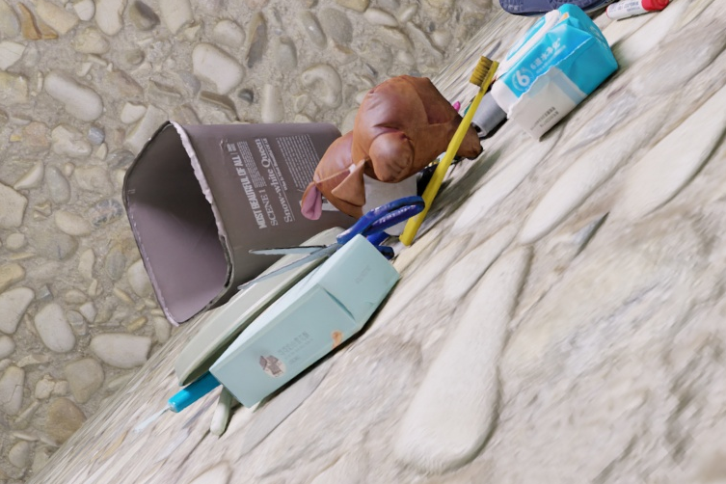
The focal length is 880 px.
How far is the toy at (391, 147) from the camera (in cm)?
83.9
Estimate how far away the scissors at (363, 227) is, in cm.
73.4
